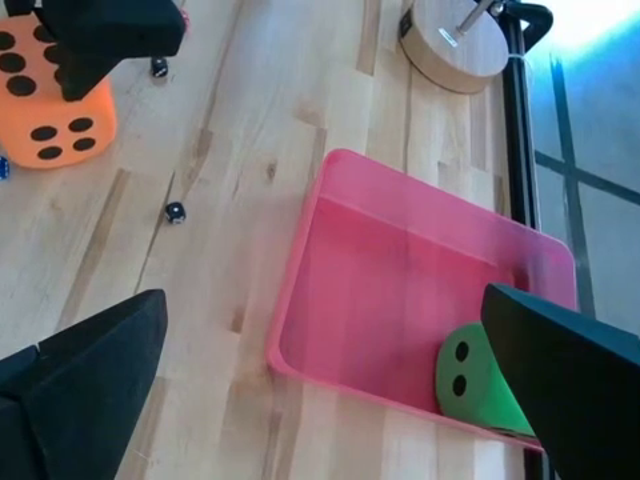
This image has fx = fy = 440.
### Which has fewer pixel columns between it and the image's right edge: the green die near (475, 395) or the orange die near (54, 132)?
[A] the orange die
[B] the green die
[B] the green die

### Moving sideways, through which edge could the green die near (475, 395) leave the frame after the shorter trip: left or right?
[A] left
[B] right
[B] right

